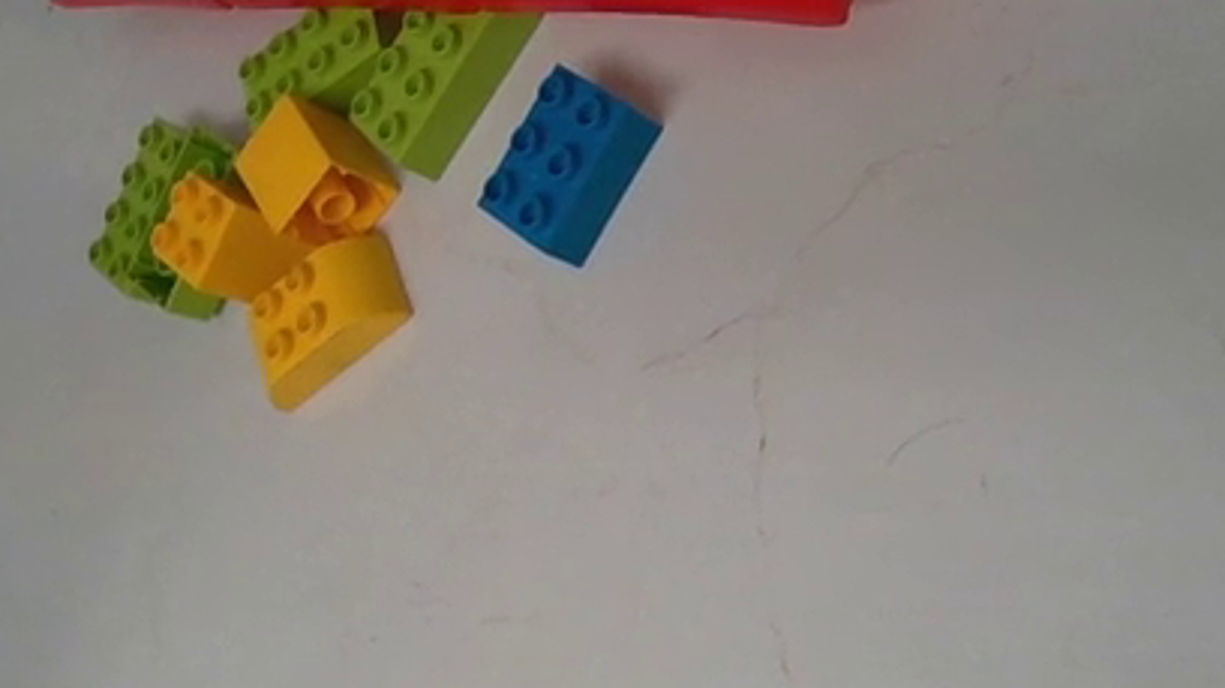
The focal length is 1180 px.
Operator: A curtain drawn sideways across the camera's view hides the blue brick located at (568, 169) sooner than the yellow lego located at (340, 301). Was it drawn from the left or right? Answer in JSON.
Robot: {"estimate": "right"}
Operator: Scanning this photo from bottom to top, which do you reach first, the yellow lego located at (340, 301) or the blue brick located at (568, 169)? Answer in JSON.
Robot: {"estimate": "the yellow lego"}
